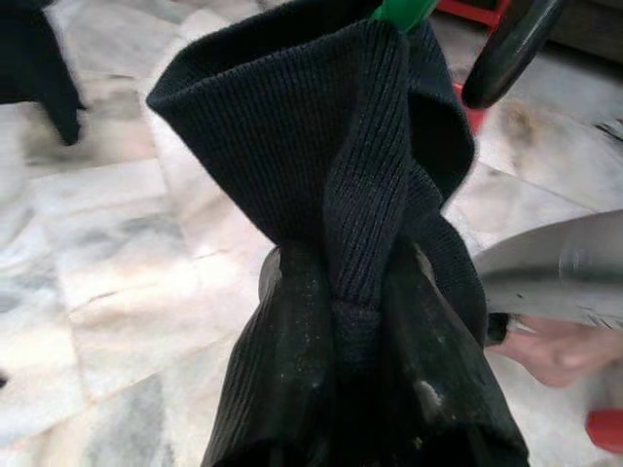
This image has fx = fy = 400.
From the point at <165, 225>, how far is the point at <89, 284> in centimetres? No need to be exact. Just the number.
20
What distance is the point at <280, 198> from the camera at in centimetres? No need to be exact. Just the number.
9
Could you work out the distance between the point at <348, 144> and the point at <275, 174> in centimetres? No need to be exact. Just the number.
2
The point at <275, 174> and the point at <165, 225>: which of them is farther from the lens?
point at <165, 225>
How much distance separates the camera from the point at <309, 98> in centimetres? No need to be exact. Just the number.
8
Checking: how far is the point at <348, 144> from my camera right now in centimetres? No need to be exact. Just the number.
7
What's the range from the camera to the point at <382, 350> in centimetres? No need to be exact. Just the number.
6
